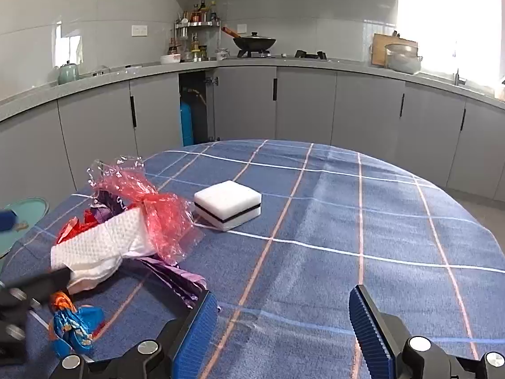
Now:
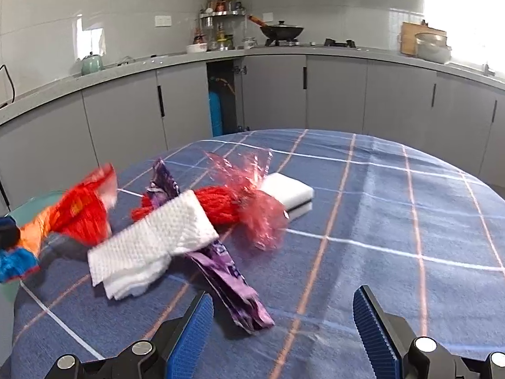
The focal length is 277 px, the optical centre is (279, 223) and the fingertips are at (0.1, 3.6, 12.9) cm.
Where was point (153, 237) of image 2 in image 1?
[108, 239]
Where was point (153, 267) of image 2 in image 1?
[105, 264]
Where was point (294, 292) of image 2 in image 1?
[237, 286]
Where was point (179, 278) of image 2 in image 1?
[136, 275]
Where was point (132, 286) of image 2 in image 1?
[84, 279]
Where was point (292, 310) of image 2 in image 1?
[234, 303]
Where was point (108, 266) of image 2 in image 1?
[67, 260]
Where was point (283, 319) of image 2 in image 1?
[225, 310]
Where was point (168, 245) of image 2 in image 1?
[121, 247]
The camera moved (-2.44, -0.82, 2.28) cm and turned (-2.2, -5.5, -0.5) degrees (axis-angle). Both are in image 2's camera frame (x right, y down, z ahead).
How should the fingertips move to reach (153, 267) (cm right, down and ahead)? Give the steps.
In image 1: (105, 264)
Lens distortion: too large to triangulate
Depth by eye ≈ 19.1 cm
Right of the camera ≈ -9.4 cm
Down from the camera ≈ 3.3 cm
From the fingertips = (right, down, depth) - fingertips = (-9.4, 3.3, 19.1) - (0.1, 3.6, 12.9) = (-9.5, -0.3, 6.2) cm
Would closing now pinch that exact spot? no
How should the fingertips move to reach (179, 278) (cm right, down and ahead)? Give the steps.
In image 1: (136, 275)
Lens distortion: too large to triangulate
Depth by eye ≈ 21.1 cm
Right of the camera ≈ -8.1 cm
Down from the camera ≈ 4.4 cm
From the fingertips = (right, down, depth) - fingertips = (-8.1, 4.4, 21.1) - (0.1, 3.6, 12.9) = (-8.2, 0.8, 8.2) cm
Would closing now pinch that exact spot? no
